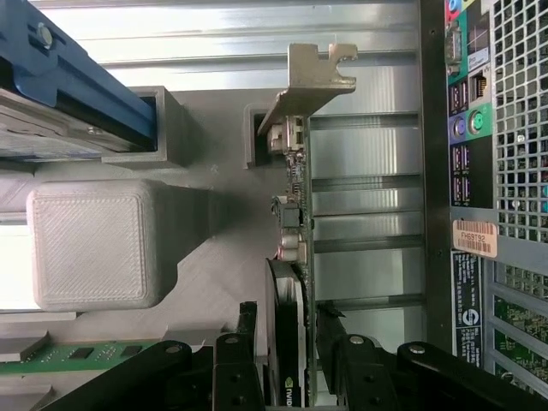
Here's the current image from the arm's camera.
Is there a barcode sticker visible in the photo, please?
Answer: Yes, on the right.
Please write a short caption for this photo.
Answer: A gripper holds a computer card near a PC case.
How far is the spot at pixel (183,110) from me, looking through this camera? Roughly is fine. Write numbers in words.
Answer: twenty centimetres
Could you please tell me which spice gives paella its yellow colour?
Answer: Saffron
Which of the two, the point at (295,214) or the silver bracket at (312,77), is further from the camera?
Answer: the point at (295,214)
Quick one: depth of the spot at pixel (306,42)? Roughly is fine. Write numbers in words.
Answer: twenty-one centimetres
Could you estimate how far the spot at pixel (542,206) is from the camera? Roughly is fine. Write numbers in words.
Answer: fourteen centimetres
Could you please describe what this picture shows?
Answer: A black robot gripper holds an upright computer expansion card with a metal bracket above a grey work surface, with a computer case's ports and mesh panel on the right and other objects on the left.
